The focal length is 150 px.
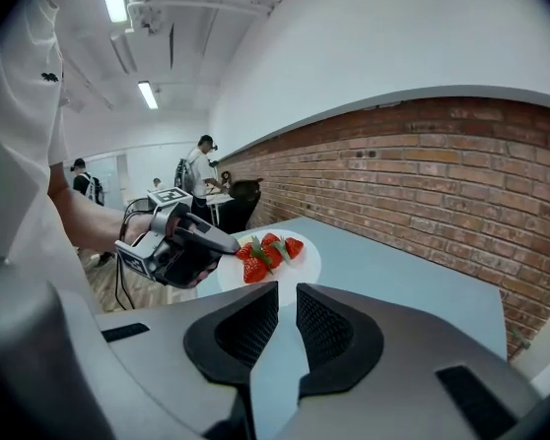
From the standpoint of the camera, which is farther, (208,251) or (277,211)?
(277,211)

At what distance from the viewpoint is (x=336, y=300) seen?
0.078m

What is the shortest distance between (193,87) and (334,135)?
3.390 metres

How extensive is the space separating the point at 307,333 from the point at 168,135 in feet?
15.297

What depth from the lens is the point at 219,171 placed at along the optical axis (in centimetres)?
370.5

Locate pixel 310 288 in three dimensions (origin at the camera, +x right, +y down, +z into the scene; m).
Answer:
(0.024, 0.048, 0.097)

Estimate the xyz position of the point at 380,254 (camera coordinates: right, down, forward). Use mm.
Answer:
(464, 160, 564)

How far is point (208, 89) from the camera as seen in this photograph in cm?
240.9

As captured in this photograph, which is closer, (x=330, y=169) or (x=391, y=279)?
(x=391, y=279)

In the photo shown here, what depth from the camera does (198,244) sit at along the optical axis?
23.3cm

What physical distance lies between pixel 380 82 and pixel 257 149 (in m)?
1.429

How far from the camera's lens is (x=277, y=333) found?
313 mm

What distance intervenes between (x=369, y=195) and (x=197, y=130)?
14.437 ft

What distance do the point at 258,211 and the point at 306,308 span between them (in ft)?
5.997

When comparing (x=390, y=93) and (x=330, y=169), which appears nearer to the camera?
(x=390, y=93)

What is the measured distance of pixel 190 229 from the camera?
8.88 inches

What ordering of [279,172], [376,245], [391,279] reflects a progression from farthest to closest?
[279,172], [376,245], [391,279]

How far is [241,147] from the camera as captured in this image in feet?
5.436

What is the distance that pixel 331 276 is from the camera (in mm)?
489

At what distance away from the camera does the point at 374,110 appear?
0.512 meters

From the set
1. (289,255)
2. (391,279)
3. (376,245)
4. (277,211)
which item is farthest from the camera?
(277,211)

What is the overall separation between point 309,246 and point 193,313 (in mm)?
190

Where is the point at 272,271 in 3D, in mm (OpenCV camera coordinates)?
(-4, 75, 214)
